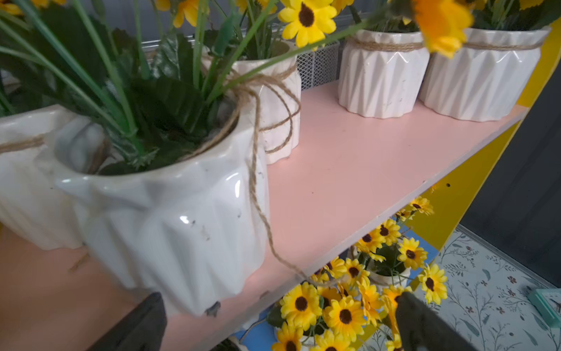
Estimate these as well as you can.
* **pixel (535, 158) / pixel (67, 72) distance (cm):** 77
* **pixel (443, 190) distance from viewpoint (cm):** 40
* **more distant: pixel (67, 72) or pixel (498, 24):** pixel (498, 24)
